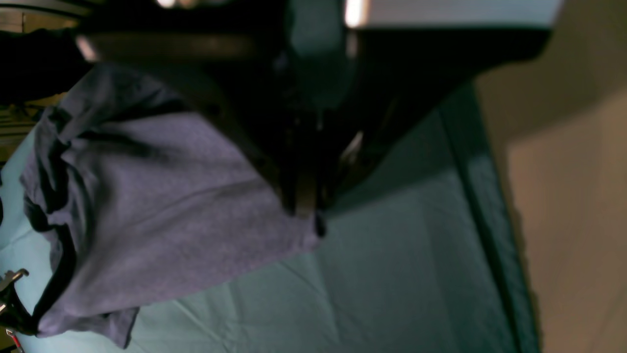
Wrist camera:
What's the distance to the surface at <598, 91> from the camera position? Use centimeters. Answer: ~16.7 centimeters
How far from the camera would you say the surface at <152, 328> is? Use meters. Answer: ~0.413 meters
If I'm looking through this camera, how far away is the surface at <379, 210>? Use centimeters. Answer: ~24.0 centimeters
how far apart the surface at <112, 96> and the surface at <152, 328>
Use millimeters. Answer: ~349 millimeters
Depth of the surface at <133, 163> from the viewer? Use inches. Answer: ~13.1 inches
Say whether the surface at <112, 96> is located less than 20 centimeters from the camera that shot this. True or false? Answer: false
